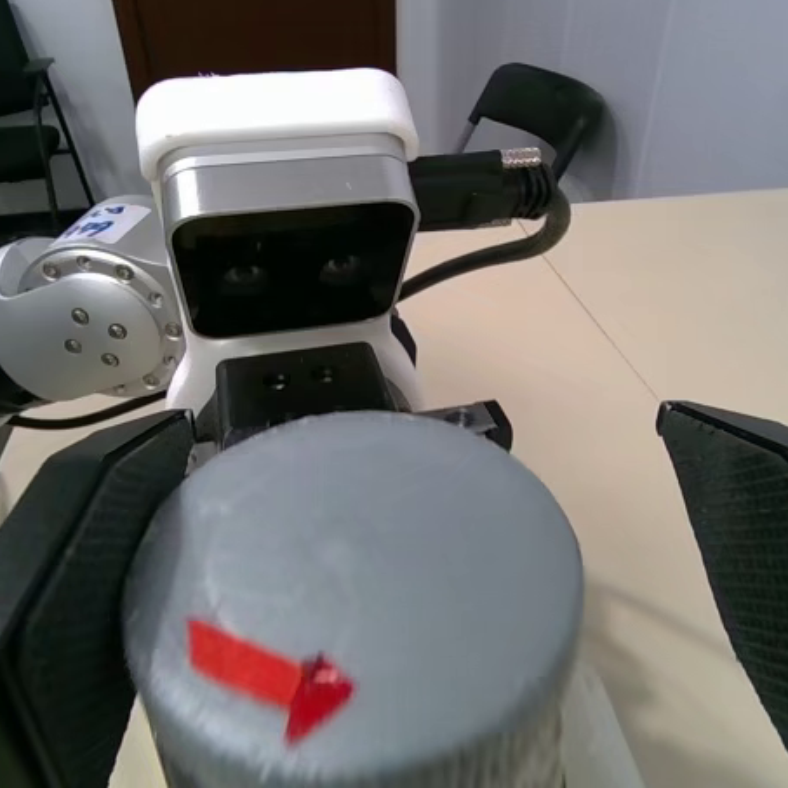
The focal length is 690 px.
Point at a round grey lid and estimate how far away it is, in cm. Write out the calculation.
Pixel: (390, 545)
Edge pixels: (126, 601), (581, 598)
Span in pixels = √((581 - 126)² + (601 - 598)²) = 455 px
Actual span ≈ 4.8 cm
Depth = focal length × actual span / span in pixels = 690 × 4.8 / 455 = 7.3 cm
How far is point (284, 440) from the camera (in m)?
0.088
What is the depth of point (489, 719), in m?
0.060
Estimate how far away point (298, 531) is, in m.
0.076
